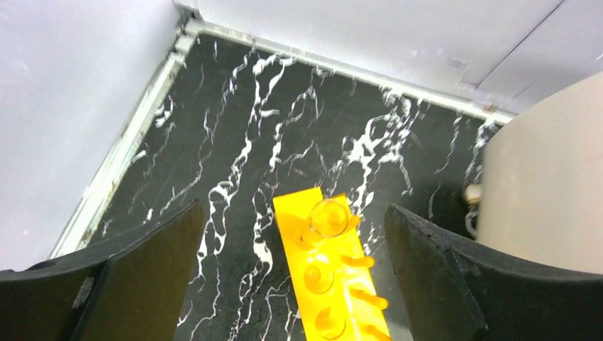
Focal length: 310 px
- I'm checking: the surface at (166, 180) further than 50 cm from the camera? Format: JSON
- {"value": false}
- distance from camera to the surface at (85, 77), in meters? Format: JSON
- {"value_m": 0.309}
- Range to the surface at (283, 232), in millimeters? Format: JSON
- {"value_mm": 234}
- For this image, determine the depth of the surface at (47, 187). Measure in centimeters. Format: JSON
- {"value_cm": 31.0}
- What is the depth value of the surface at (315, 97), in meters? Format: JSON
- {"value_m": 0.368}
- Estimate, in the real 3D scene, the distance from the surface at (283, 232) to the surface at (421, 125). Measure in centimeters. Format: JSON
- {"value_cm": 22.4}
